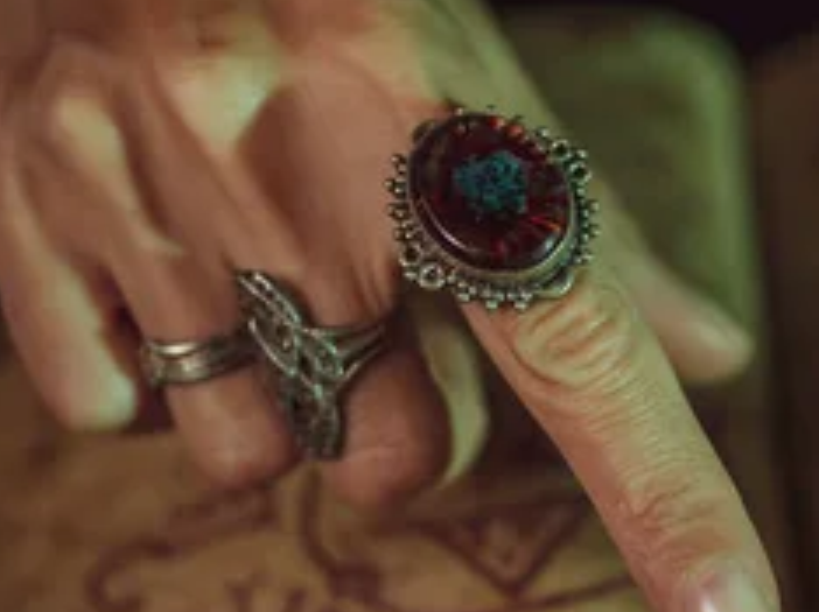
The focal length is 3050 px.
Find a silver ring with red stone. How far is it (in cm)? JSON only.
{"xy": [491, 211], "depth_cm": 43.4}
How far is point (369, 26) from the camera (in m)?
0.470
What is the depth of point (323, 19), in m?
0.475
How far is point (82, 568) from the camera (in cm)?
50.9
